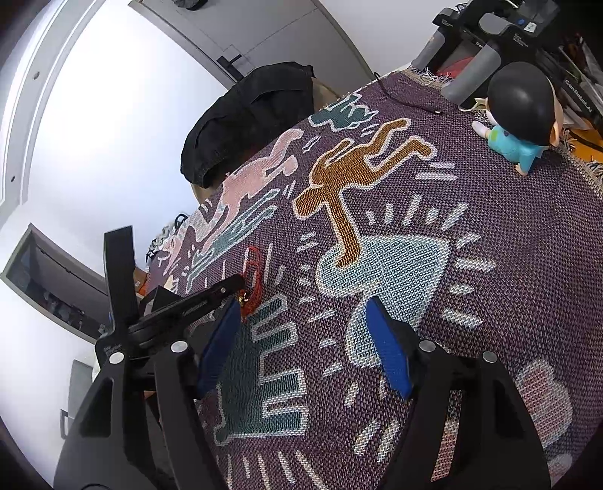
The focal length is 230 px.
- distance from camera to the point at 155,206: 69.3in
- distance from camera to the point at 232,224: 14.9in
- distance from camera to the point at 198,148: 23.4in
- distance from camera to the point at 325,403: 5.4in
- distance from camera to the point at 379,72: 47.2in
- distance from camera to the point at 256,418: 6.2in
